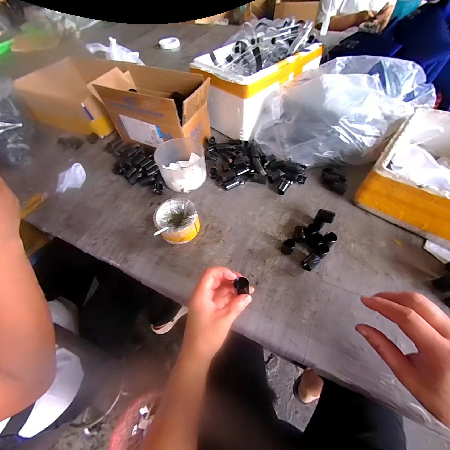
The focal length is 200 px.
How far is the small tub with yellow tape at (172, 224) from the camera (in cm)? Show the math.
Endpoints: (153, 221), (199, 221)
Actual size ≈ 9.8 cm
Apparent size = 199 − 153 = 46 px
Depth = focal length × actual size ÷ apparent size = 200 × 9.8 ÷ 46 = 42.6 cm
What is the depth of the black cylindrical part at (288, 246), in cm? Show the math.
Endpoints: (288, 238), (288, 255)
Actual size ≈ 3.3 cm
Apparent size = 255 − 238 = 17 px
Depth = focal length × actual size ÷ apparent size = 200 × 3.3 ÷ 17 = 38.8 cm
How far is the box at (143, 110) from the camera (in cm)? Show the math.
Endpoints: (92, 87), (207, 104)
Actual size ≈ 31.6 cm
Apparent size = √((207 − 92)² + (104 − 87)²) = 116 px
Depth = focal length × actual size ÷ apparent size = 200 × 31.6 ÷ 116 = 54.5 cm
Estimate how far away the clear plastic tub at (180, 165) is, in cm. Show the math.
Endpoints: (180, 137), (180, 192)
Actual size ≈ 13.8 cm
Apparent size = 192 − 137 = 55 px
Depth = focal length × actual size ÷ apparent size = 200 × 13.8 ÷ 55 = 50.2 cm
